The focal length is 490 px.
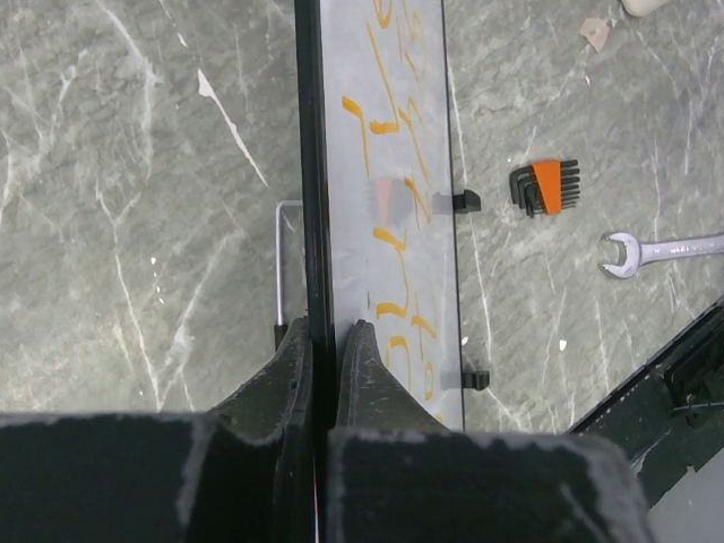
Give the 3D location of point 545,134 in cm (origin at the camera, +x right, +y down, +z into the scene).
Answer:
(17.6, -13.2, 46.9)

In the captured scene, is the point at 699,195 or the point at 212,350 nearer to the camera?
the point at 212,350

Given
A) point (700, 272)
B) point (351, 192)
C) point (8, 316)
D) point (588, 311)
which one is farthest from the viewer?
point (700, 272)

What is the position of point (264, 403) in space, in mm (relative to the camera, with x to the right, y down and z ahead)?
(-17, 23, 84)

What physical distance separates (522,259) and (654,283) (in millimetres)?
166

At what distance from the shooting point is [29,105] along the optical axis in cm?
33.0

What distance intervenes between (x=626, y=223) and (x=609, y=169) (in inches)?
2.28

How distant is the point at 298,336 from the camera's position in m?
0.125

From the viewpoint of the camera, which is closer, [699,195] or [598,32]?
[598,32]

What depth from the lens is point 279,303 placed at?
378 millimetres

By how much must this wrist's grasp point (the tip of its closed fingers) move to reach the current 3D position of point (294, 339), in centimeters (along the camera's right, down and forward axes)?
(-1.0, -0.1, -2.7)

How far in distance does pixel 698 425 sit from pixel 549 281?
9.37 inches

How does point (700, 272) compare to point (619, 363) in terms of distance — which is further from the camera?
point (700, 272)

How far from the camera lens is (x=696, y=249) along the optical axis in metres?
0.523

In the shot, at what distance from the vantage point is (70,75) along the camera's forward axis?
33.9 centimetres

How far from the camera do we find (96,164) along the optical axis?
343mm

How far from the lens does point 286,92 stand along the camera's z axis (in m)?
0.389

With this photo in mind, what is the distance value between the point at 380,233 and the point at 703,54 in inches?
22.70

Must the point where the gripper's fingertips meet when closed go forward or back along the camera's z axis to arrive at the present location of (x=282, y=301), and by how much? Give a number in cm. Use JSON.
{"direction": "forward", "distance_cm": 23.1}

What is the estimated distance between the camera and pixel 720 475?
521 mm

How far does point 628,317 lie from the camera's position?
494 mm

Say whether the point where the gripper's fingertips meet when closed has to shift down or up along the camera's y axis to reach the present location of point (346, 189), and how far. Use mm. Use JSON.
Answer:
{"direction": "up", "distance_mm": 42}

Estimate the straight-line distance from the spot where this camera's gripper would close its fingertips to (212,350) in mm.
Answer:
241

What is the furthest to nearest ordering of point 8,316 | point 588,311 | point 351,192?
point 588,311
point 8,316
point 351,192

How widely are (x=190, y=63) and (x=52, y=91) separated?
3.79 inches

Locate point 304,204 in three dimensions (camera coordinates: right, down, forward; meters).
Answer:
(-0.015, -0.017, 0.127)

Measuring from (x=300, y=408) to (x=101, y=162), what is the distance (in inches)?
12.97
